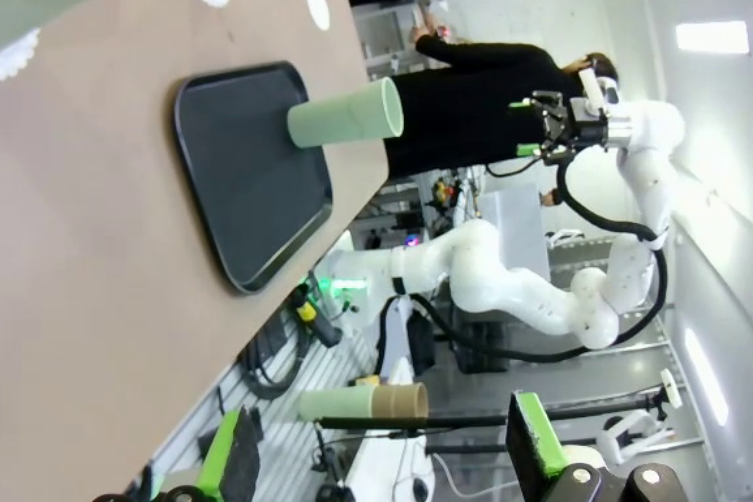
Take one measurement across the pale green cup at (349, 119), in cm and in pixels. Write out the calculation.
Physical size ≈ 17.0 cm
Edges: (292, 138), (400, 104)
Size in the image = √((400 - 292)² + (138 - 104)²) = 113 px
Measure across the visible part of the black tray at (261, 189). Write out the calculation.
Physical size ≈ 26.2 cm
Edges: (229, 72), (282, 264)
Size in the image = √((282 - 229)² + (264 - 72)²) = 199 px
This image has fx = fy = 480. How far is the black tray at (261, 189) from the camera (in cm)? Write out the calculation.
Depth = focal length · physical size / size in the image = 480 · 26.2 / 199 = 63.2 cm
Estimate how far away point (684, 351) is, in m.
3.192
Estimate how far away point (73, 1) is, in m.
0.218
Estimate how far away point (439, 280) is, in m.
1.042
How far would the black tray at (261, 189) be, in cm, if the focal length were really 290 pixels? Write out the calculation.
Depth = focal length · physical size / size in the image = 290 · 26.2 / 199 = 38.2 cm
